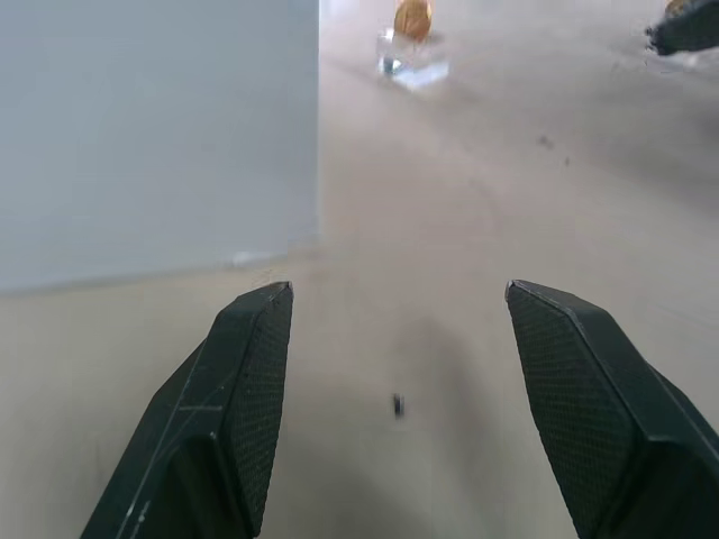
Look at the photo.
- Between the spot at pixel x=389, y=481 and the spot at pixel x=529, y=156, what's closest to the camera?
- The spot at pixel x=389, y=481
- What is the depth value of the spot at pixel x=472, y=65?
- About 9.7 inches
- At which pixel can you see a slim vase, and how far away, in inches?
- There isn't a slim vase in this view.
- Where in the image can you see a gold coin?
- x=412, y=17
